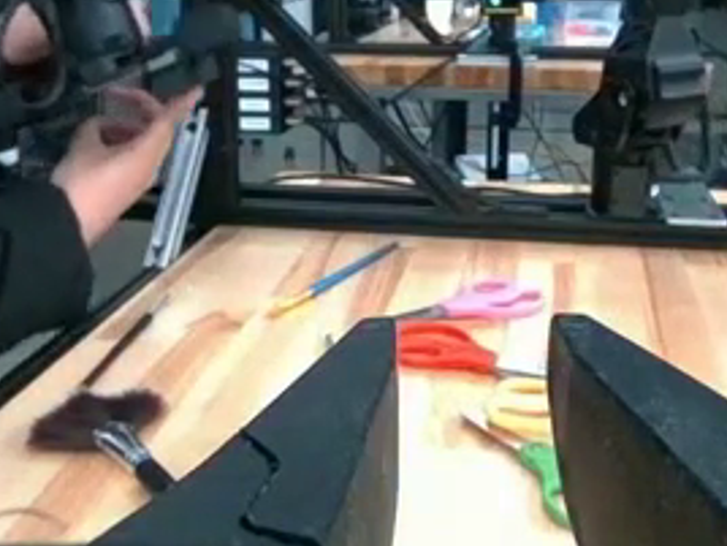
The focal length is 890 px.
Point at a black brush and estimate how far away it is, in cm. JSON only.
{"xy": [66, 427], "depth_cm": 46.7}
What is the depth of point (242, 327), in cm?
59.7
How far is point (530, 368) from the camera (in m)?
0.54
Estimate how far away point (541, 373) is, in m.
0.53
